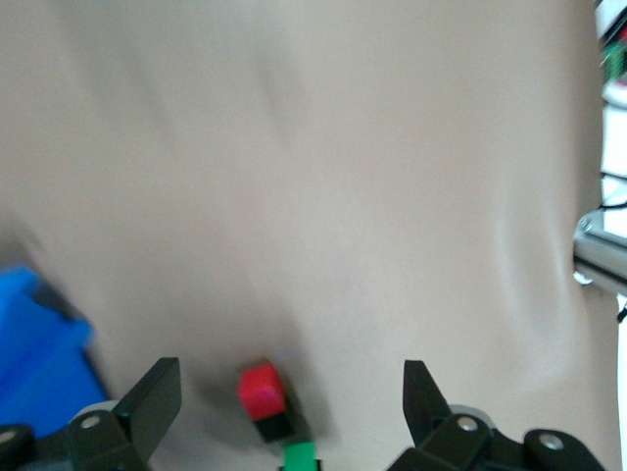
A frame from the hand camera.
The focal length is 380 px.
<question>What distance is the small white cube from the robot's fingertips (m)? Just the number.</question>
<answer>small white cube not visible</answer>
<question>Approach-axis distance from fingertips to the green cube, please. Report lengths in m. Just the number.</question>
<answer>0.245</answer>
